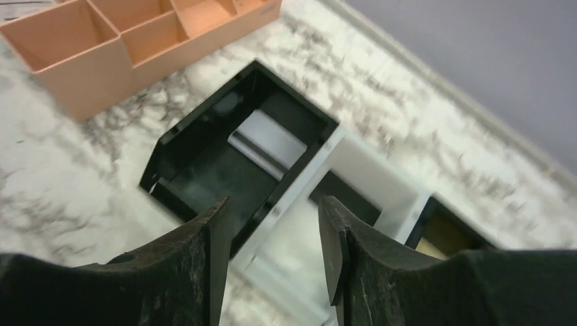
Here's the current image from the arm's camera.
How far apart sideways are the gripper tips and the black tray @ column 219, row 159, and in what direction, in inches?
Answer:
Roughly 3.0 in left for the black tray @ column 219, row 159.
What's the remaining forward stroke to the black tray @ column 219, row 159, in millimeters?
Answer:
150 mm ahead.
